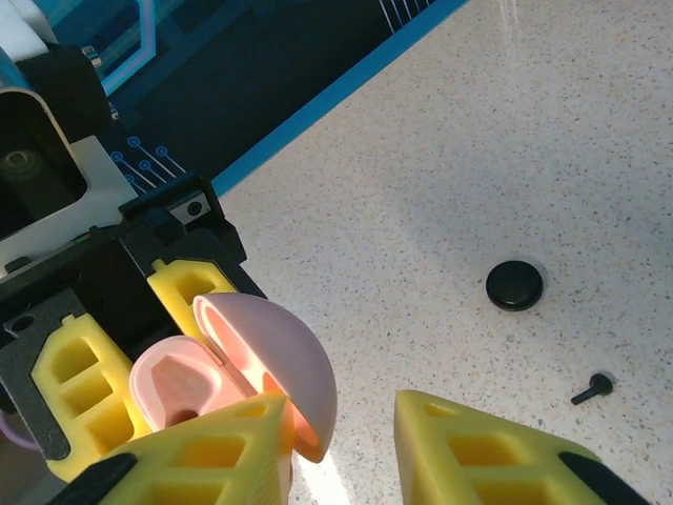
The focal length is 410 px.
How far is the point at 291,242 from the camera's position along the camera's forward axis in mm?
553

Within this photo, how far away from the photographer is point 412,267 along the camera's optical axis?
0.450 metres

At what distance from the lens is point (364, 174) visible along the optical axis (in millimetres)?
555

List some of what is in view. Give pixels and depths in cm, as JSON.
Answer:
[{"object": "bench", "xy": [473, 158], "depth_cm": 48.5}, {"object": "black earbud", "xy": [591, 390], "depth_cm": 31.2}, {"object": "round case", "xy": [514, 285], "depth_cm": 37.0}, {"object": "table", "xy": [442, 158], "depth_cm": 50.7}]

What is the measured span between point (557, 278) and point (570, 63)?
0.945 feet

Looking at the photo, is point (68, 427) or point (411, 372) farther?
point (411, 372)

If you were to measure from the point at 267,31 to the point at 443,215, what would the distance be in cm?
40.2

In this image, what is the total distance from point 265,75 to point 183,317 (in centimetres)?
62.7

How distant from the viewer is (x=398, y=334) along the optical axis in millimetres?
419

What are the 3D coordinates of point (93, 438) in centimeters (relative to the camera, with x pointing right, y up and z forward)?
(-6.2, -4.6, 10.3)

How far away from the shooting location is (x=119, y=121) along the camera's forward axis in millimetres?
615

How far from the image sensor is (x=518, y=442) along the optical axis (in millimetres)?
66

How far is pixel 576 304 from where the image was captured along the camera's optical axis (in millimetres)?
357

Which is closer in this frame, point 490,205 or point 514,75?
point 490,205

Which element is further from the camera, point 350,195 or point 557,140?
point 350,195

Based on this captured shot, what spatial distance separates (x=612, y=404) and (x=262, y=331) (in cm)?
32.3

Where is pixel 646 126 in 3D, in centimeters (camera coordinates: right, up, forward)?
(30.8, 13.0, 40.8)

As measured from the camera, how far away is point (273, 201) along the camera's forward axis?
0.613 m
